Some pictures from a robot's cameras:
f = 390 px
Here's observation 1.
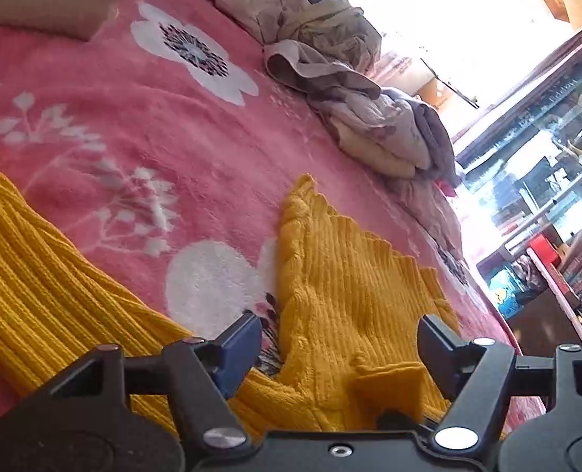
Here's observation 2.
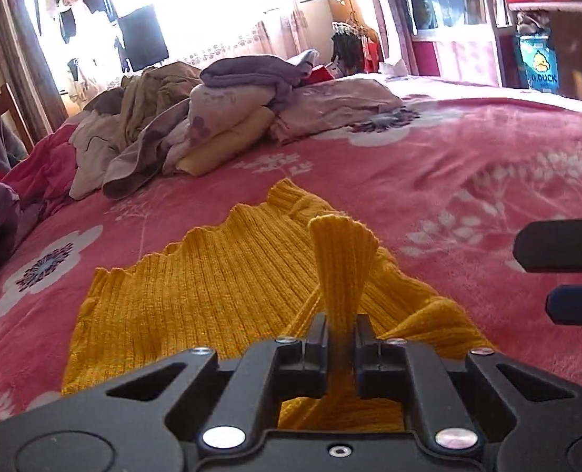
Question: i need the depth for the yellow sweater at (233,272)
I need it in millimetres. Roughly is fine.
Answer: Roughly 310 millimeters.

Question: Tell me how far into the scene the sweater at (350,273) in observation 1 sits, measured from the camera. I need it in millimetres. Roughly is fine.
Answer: I'd estimate 350 millimeters.

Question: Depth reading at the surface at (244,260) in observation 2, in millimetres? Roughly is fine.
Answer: Estimated at 318 millimeters.

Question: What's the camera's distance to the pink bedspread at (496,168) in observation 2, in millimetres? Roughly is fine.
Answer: Estimated at 325 millimeters.

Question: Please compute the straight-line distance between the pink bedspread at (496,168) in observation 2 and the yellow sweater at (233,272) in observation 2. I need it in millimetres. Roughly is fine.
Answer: Roughly 253 millimeters in a straight line.

